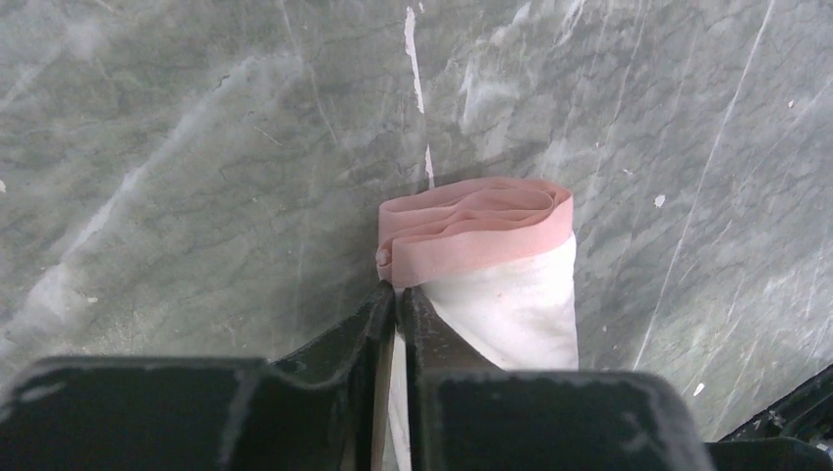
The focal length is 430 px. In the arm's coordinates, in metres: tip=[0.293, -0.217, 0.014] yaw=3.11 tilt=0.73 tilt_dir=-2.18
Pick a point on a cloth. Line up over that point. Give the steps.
Cloth: at (475, 235)
Spot straight below the gripper: (393, 283)
Error right in the picture ≈ 0.021 m
Error up in the picture ≈ 0.020 m
Picture right, in the arm's axes = (cos(yaw), sin(yaw)) = (cos(3.11), sin(3.11)) = (-1.000, 0.032)
Picture up, in the arm's axes = (-sin(yaw), cos(yaw)) = (-0.032, -1.000)
Move = error right × picture right + error up × picture up = 0.021 × (-1.000, 0.032) + 0.020 × (-0.032, -1.000) = (-0.022, -0.019) m
Target = tip + move = (0.293, -0.217) + (-0.022, -0.019) = (0.271, -0.236) m
Length of the move = √((-0.022)² + (-0.019)²) = 0.029 m
Lined up already (within 0.02 m)? 0.029 ≥ 0.02, so no
